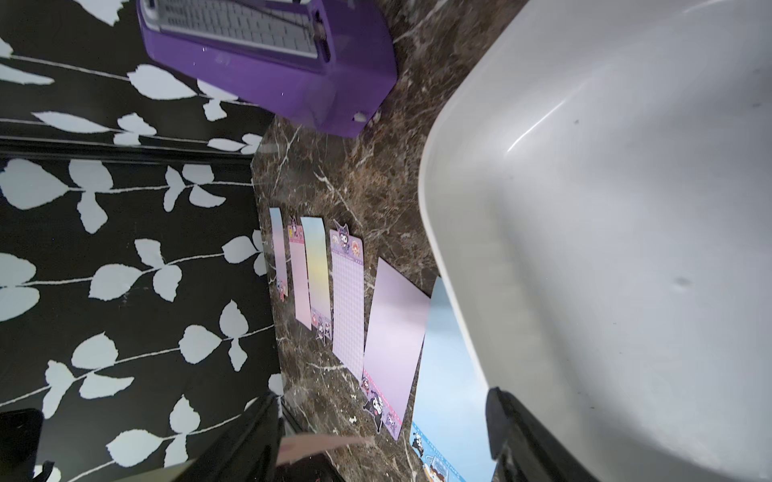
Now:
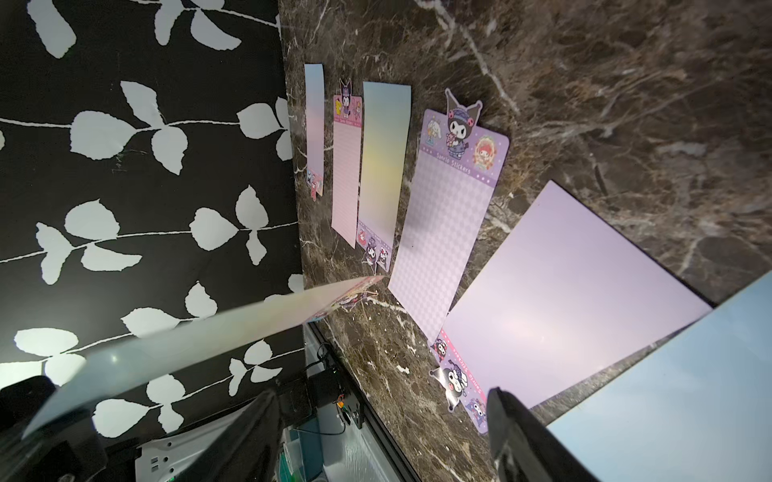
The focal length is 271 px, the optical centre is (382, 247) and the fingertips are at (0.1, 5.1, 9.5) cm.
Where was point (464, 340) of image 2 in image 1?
[374, 369]
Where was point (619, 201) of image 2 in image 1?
[399, 261]
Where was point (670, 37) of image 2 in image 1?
[391, 195]
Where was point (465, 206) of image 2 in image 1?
[355, 279]
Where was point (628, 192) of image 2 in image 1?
[400, 256]
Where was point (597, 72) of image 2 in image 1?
[379, 208]
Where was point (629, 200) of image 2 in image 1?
[401, 259]
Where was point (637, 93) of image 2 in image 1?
[390, 215]
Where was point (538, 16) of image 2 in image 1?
[358, 186]
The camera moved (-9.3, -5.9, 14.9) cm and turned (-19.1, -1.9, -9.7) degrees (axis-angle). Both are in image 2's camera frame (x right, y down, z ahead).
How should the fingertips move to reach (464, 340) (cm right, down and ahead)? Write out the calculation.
In image 1: (374, 369)
Lens distortion: small
Corrected for the turn = (374, 369) rotated by (19.1, 1.9, 9.7) degrees = (372, 270)
Parallax in x = 372 - 464 = -92 px
Pixels from centre = 372 - 382 = -10 px
Depth = (focal length * move right - pixels from centre * move ahead) / parallax = (271 * (-9.3) - (-10) * 14.9) / (-92) = (-2520.3 - (-149)) / (-92) = -2371.3 / (-92) = 25.8 cm
Right of the camera: about 7.9 cm
Down from the camera: about 8.2 cm
Offset = (right, down, depth) - fingertips = (7.9, 8.2, 25.8) - (0.1, 5.1, 9.5) = (7.8, 3.1, 16.3) cm
Between the fingers? no
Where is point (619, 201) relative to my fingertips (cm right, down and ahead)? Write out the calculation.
In image 1: (399, 261)
Lens distortion: small
Corrected for the turn = (399, 261) rotated by (19.1, 1.9, 9.7) degrees = (414, 173)
Parallax in x = 414 - 619 = -205 px
Pixels from centre = 414 - 382 = 32 px
Depth = (focal length * move right - pixels from centre * move ahead) / parallax = (271 * (-9.3) - 32 * 14.9) / (-205) = (-2520.3 - 476.8) / (-205) = -2997.1 / (-205) = 14.6 cm
Right of the camera: about 12.8 cm
Down from the camera: about -2.3 cm
Offset = (right, down, depth) - fingertips = (12.8, -2.3, 14.6) - (0.1, 5.1, 9.5) = (12.7, -7.4, 5.1) cm
Between the fingers? no
